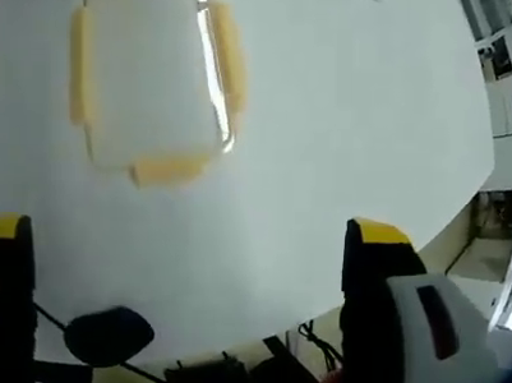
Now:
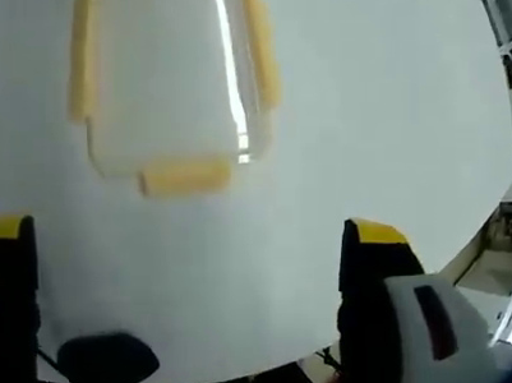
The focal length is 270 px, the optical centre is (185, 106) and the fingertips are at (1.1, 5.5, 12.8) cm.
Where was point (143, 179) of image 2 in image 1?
[134, 172]
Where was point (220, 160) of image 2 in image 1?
[201, 153]
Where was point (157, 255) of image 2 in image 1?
[149, 237]
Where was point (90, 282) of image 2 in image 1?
[91, 264]
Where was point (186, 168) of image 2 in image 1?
[172, 161]
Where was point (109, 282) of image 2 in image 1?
[108, 265]
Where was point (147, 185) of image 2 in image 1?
[138, 177]
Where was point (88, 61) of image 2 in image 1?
[86, 74]
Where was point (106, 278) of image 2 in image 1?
[105, 262]
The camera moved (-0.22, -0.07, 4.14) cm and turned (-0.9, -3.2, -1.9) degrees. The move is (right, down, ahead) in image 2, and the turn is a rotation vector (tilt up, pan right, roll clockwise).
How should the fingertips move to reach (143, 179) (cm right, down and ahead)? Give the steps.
Same point in image 1: (134, 172)
Lens distortion: small
Without the rotation = (134, 172) rotated by (0.9, 3.2, 1.9) degrees = (148, 165)
Disparity in y = 165 − 179 = -14 px
Pixels from centre = 165 − 106 = 59 px
Depth = (focal length × move down − pixels from centre × move ahead) ÷ disparity = (270 × (-0.07) − 59 × 4.14) ÷ (-14) = (-18.9 − 244.26) ÷ (-14) = -263.16 ÷ (-14) = 18.8 cm
Right of the camera ≈ -3.0 cm
Down from the camera ≈ 5.3 cm
Offset = (right, down, depth) − fingertips = (-3.0, 5.3, 18.8) − (1.1, 5.5, 12.8) = (-4.1, -0.2, 6.0) cm
Between the fingers? no
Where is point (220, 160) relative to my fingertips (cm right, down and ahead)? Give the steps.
Same point in image 1: (201, 153)
Lens distortion: small
Without the rotation = (201, 153) rotated by (0.9, 3.2, 1.9) degrees = (215, 150)
Disparity in y = 150 − 160 = -10 px
Pixels from centre = 150 − 106 = 44 px
Depth = (focal length × move down − pixels from centre × move ahead) ÷ disparity = (270 × (-0.07) − 44 × 4.14) ÷ (-10) = (-18.9 − 182.16) ÷ (-10) = -201.06 ÷ (-10) = 20.1 cm
Right of the camera = (x − centre x) × depth ÷ focal length = (220 − 185) × 20.1 ÷ 270 = 2.6 cm
Down from the camera = (y − centre y) × depth ÷ focal length = (160 − 106) × 20.1 ÷ 270 = 4.0 cm
Offset = (right, down, depth) − fingertips = (2.6, 4.0, 20.1) − (1.1, 5.5, 12.8) = (1.5, -1.5, 7.3) cm
Between the fingers? no
